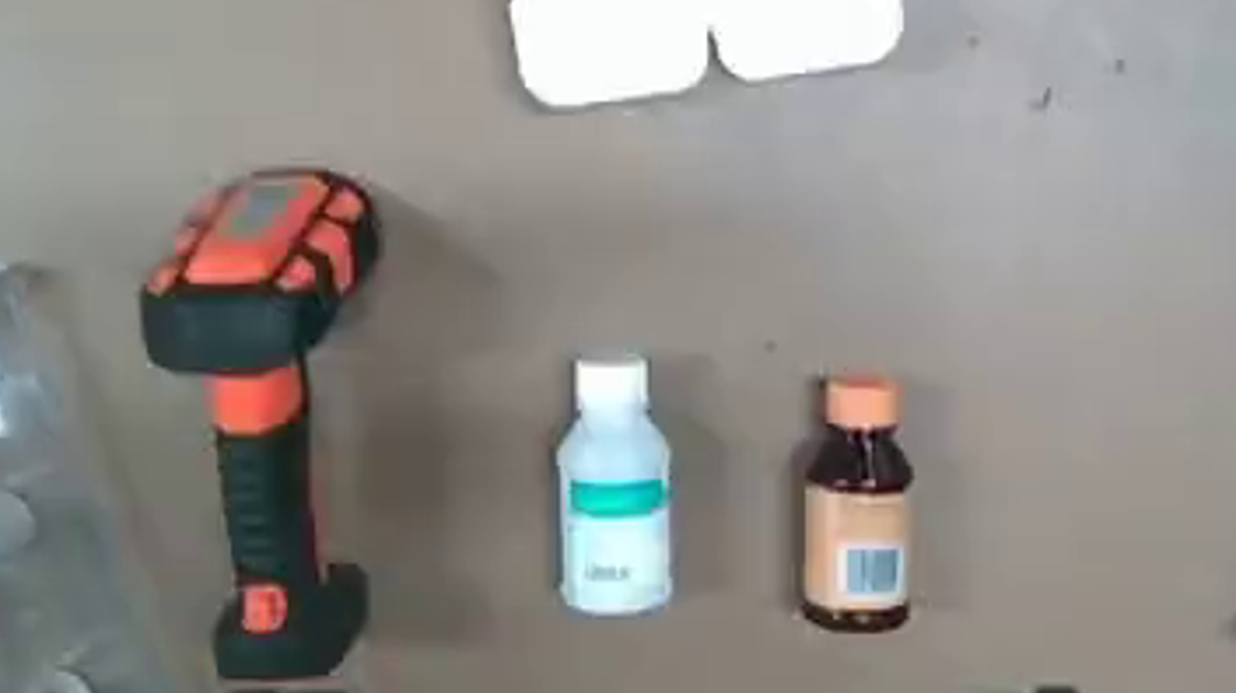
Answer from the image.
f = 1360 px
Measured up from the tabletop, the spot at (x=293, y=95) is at 0in.
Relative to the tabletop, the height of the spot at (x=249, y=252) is 3in.
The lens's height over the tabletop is 22in.
